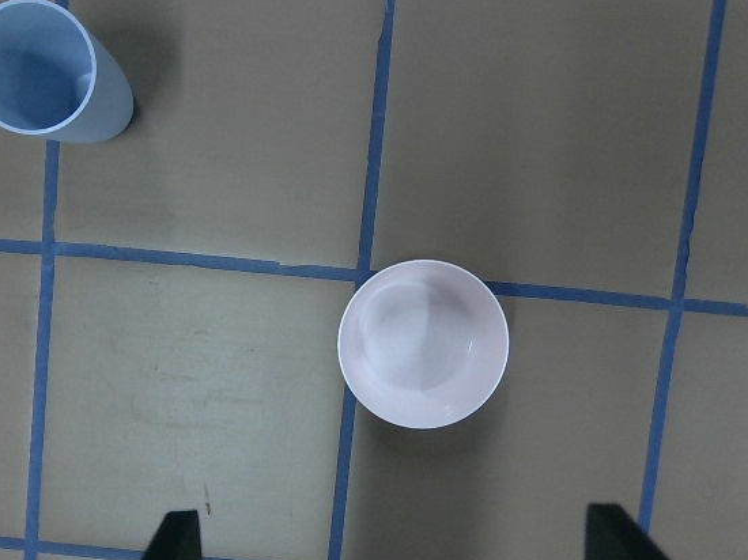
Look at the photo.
Prompt: can u tell if the cup at (44,80) is left or right of gripper
Response: left

Prompt: What is the forward (approach-axis) distance from the jaw tips to the cup at (44,80)?
Response: 30.9 centimetres

Prompt: In the gripper's frame of reference, is the cup at (44,80) up or down from the jaws' axis, and how much?
Response: 17.9 centimetres up

